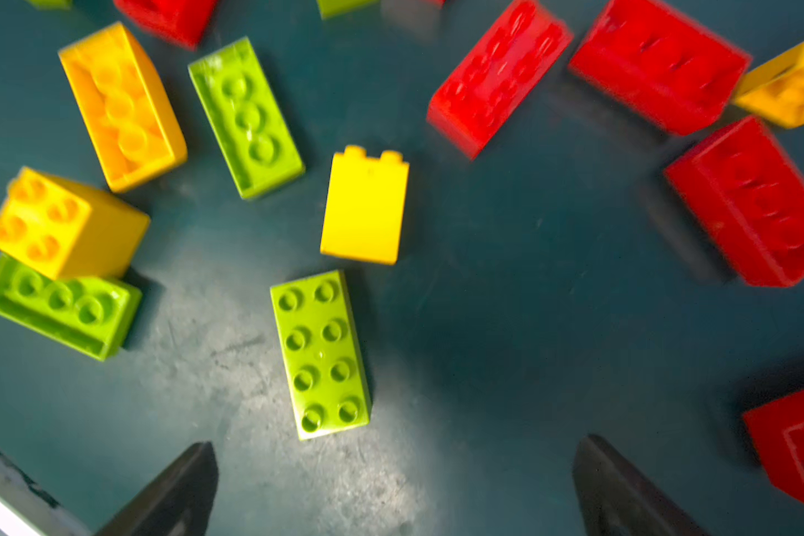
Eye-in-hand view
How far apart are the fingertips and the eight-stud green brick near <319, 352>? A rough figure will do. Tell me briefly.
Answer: I'd put it at 73 mm.
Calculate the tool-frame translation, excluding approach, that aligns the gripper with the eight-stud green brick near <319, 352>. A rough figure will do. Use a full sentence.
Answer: It's 25 mm left and 23 mm down in the gripper's frame.
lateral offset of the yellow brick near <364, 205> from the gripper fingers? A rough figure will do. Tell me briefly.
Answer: It's 5 mm left.
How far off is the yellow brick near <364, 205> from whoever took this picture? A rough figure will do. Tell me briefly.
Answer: About 156 mm.
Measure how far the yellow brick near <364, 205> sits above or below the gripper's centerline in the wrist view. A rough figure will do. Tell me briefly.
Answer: Around 33 mm up, I think.
